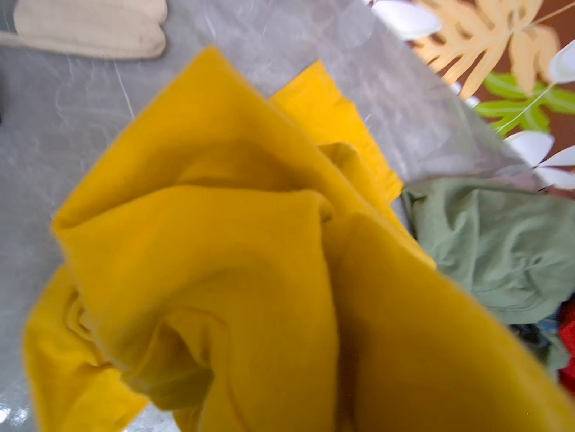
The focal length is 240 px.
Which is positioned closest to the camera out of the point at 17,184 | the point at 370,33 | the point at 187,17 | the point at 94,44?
the point at 17,184

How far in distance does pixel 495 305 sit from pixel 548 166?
1.553 feet

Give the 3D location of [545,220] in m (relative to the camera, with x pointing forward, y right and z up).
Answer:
(0.277, 0.291, -0.005)

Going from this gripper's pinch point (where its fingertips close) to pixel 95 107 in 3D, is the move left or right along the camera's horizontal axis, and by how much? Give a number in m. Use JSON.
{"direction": "left", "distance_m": 0.150}

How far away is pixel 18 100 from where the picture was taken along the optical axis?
168 mm

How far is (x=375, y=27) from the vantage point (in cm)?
36.9

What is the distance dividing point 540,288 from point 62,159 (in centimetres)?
46.6

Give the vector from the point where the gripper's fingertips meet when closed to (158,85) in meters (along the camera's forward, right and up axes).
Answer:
(0.118, -0.113, 0.159)

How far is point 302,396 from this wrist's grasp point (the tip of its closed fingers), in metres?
0.038

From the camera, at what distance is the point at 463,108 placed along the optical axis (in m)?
0.438

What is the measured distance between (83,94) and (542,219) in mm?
468

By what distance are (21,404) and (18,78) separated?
20.3 cm

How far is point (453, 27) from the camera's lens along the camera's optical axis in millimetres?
392

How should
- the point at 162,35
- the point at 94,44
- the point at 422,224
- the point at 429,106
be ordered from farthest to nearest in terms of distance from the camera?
the point at 429,106 → the point at 422,224 → the point at 162,35 → the point at 94,44

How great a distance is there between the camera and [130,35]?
193mm

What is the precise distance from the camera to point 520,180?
1.467 ft

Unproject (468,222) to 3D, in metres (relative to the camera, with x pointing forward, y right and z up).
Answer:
(0.290, 0.214, -0.007)

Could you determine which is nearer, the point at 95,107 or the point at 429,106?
the point at 95,107

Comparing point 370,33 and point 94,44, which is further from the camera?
point 370,33

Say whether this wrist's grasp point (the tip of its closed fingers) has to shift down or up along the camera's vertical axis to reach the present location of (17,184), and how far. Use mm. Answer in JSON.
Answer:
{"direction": "up", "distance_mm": 70}

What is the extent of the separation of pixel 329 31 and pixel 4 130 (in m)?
0.346

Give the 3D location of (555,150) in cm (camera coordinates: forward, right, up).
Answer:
(50.8, 55.6, 12.7)

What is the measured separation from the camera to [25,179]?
162 millimetres

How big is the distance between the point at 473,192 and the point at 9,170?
456 millimetres

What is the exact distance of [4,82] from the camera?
166 millimetres

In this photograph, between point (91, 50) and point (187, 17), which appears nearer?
point (91, 50)

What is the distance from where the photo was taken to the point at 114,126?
191mm
